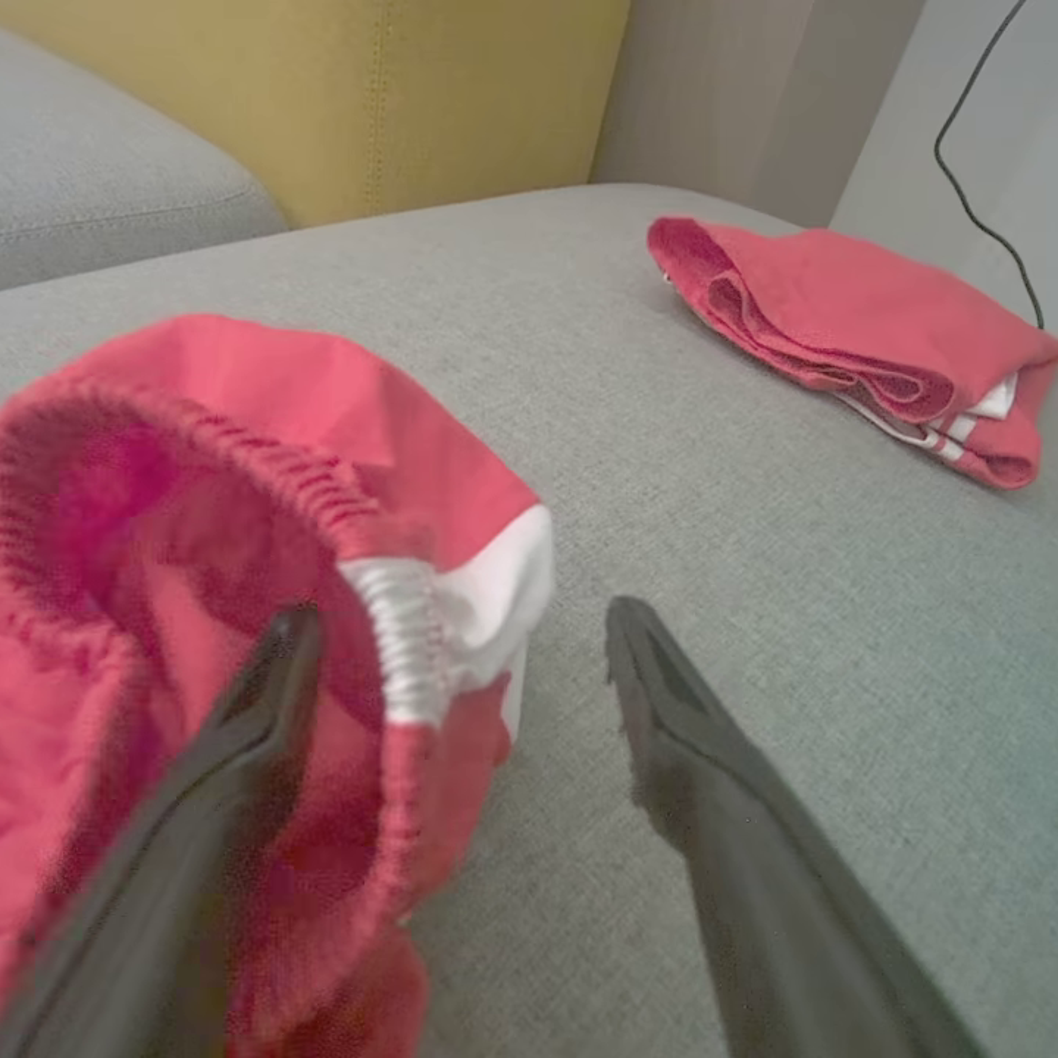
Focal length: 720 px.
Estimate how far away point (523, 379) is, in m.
0.288
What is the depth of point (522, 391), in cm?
28.1
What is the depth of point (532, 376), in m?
0.291
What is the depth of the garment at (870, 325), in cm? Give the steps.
Physical size ≈ 18.3 cm
Endpoints: (678, 217), (1036, 420)
Size in pixels = √((1036 − 678)² + (420 − 217)²) = 412 px
Distance from the camera = focal length × physical size / size in pixels = 720 × 18.3 / 412 = 32.0 cm
